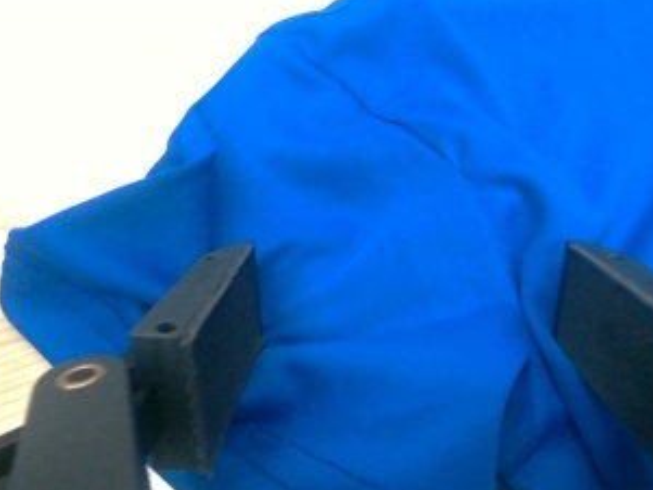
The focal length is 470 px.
Nearer to camera: pixel (x=376, y=391), or pixel (x=500, y=59)? Pixel (x=376, y=391).
Need depth of pixel (x=493, y=48) from the camera. Measure in cm. Around 15.6 cm.
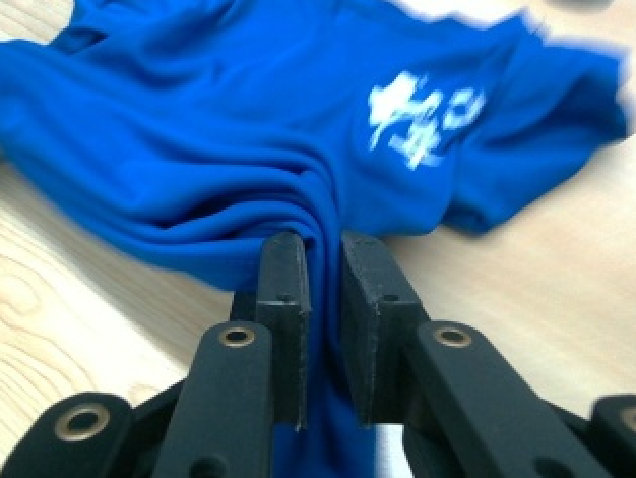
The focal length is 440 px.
Nearer to camera: pixel (x=334, y=88), or pixel (x=15, y=283)? Pixel (x=15, y=283).
Need depth of pixel (x=468, y=94) from the camera. Measure in cm. Around 23.3 cm.
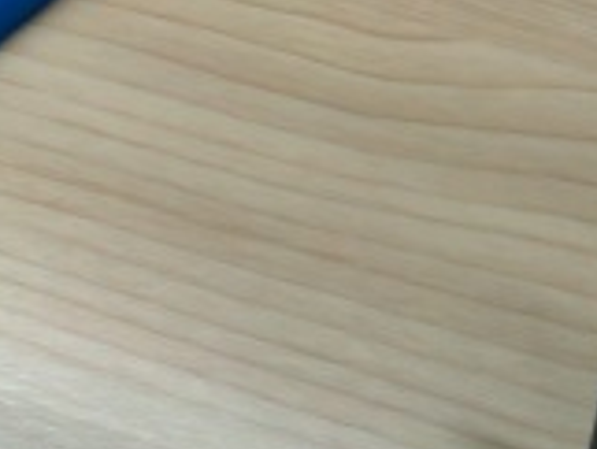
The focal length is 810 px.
Nearer to camera: pixel (x=38, y=361), or pixel (x=443, y=172)? Pixel (x=38, y=361).
Need depth of pixel (x=190, y=217) from the camera. Measure in cm. Around 13.2 cm.
